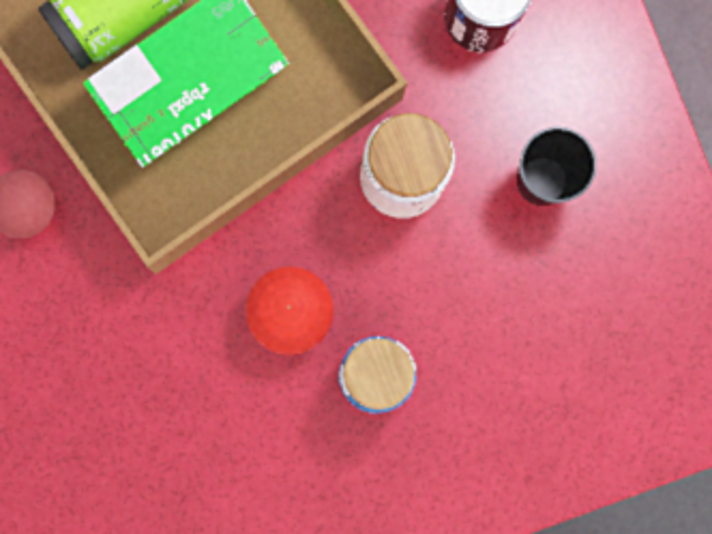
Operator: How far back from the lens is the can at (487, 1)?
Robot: 1.39 m
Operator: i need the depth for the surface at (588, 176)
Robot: 1.40 m
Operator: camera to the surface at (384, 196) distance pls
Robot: 1.38 m
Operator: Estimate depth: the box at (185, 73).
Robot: 1.41 m
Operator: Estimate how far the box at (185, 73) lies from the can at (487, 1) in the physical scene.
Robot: 0.29 m
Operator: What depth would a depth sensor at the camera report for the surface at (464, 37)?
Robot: 1.46 m
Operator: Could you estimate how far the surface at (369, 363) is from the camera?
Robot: 1.37 m
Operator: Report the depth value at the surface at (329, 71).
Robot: 1.49 m
